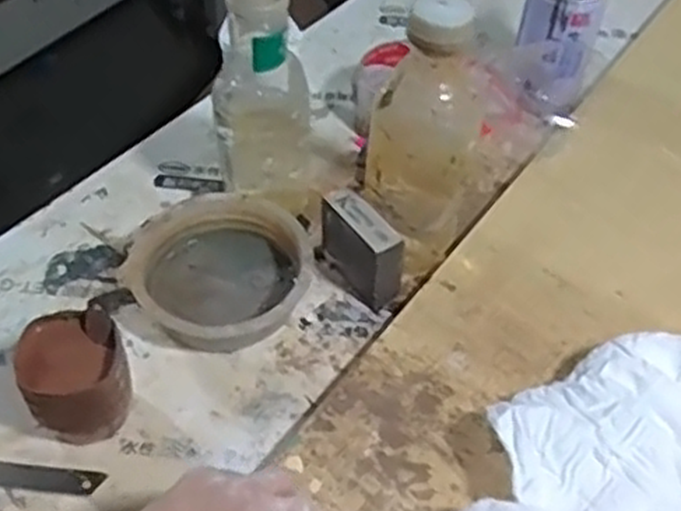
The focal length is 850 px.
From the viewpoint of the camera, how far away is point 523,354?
595mm

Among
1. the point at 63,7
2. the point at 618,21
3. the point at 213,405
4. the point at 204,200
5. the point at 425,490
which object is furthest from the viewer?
the point at 63,7

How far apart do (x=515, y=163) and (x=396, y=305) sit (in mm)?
189

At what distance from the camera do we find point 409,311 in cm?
61.6

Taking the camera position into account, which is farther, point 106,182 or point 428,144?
point 106,182

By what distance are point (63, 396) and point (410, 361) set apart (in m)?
0.229

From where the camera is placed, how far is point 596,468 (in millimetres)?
506

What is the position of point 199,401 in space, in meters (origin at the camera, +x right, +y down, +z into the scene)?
(-0.097, 0.100, 0.584)

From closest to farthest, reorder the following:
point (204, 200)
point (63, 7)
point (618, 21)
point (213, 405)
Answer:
1. point (213, 405)
2. point (204, 200)
3. point (618, 21)
4. point (63, 7)

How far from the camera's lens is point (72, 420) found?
53.1cm

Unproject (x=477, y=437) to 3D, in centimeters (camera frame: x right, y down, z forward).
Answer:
(9.0, 11.9, 55.6)

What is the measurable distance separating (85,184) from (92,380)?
236mm

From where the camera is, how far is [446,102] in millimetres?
555

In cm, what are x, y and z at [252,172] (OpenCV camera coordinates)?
(-6.8, -6.3, 66.3)

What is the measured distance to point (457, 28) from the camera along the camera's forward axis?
51.9cm

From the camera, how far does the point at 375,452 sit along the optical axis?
1.789ft

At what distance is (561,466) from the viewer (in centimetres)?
50.7

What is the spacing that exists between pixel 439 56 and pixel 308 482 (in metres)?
0.276

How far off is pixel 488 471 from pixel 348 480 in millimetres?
90

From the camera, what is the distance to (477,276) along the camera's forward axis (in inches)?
24.93

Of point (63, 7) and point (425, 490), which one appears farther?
point (63, 7)

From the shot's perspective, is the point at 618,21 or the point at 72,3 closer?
the point at 618,21

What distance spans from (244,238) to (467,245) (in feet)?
0.568
